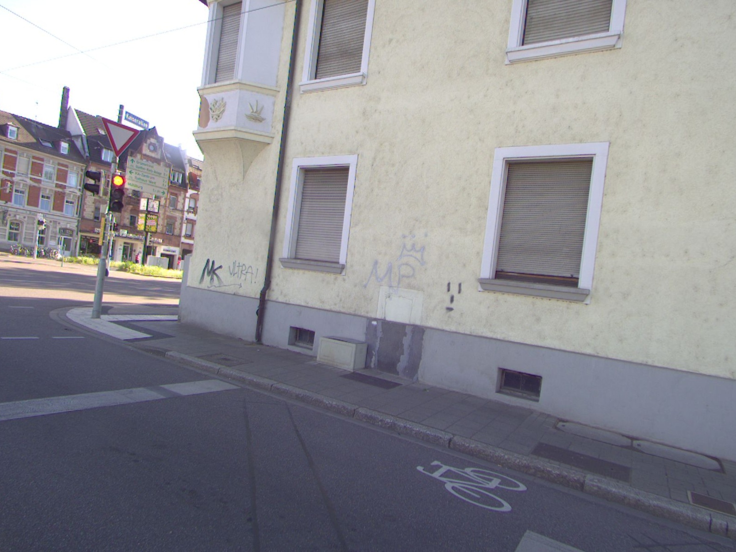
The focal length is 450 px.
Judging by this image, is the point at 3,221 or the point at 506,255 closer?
the point at 506,255

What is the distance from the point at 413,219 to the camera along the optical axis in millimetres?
7511

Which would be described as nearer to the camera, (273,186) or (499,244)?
(499,244)

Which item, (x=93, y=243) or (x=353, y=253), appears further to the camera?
(x=93, y=243)

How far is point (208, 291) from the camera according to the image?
9.96 metres

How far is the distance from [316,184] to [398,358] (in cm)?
368

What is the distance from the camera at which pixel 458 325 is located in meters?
6.96

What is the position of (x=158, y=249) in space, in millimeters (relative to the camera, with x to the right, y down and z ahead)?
(-28965, -3548, 63307)

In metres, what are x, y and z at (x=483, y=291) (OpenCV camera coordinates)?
(1.74, 0.23, 6.80)

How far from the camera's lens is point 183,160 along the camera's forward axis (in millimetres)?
69091

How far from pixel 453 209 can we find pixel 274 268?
3828 mm

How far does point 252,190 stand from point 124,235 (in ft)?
183

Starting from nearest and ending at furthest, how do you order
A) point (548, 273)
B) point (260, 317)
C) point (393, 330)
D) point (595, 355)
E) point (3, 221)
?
point (595, 355) < point (548, 273) < point (393, 330) < point (260, 317) < point (3, 221)

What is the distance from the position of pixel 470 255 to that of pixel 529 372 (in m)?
1.86

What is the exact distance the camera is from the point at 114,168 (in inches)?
2268

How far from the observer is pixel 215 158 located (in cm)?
999

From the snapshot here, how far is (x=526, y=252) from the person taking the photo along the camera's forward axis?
667cm

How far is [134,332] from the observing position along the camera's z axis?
9079mm

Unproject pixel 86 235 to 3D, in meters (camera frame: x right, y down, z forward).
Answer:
(-34.27, -4.75, 55.81)

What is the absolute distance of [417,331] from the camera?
725 cm

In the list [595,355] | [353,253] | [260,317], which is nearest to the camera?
[595,355]

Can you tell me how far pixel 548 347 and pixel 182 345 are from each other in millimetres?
6115

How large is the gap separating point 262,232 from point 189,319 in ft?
8.91
